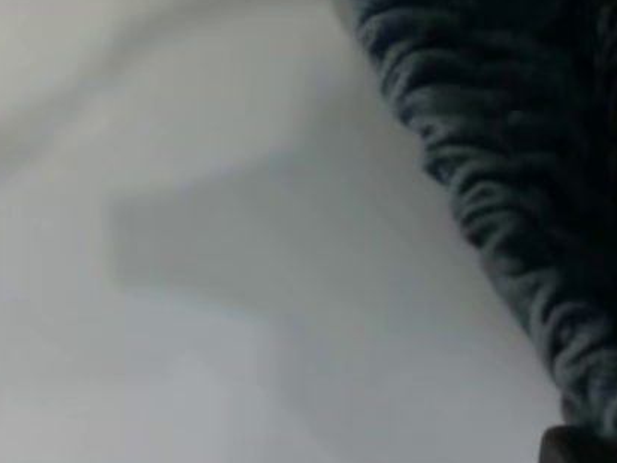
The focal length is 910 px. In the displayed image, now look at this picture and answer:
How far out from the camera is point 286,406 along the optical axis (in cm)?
17.0

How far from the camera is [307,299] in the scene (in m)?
0.167

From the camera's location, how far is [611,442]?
0.120 meters

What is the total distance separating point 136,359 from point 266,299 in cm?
2.8

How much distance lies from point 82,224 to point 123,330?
2.1cm

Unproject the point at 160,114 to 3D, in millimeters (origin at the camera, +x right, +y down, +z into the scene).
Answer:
(-26, -21, 162)

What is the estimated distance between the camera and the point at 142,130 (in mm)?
163

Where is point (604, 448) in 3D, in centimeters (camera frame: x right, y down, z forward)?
(3.8, 2.8, 11.7)

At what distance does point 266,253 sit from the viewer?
166mm

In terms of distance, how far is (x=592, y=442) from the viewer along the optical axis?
119 millimetres

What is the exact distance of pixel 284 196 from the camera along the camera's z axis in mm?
164

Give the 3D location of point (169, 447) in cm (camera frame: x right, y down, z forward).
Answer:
(-2.7, 4.2, 17.3)

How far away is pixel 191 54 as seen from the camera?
160 millimetres

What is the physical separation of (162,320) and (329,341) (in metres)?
0.032

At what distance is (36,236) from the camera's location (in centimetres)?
16.8

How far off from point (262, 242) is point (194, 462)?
4.5cm

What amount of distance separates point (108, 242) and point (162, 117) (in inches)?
1.00

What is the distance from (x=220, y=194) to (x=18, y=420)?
0.061 meters
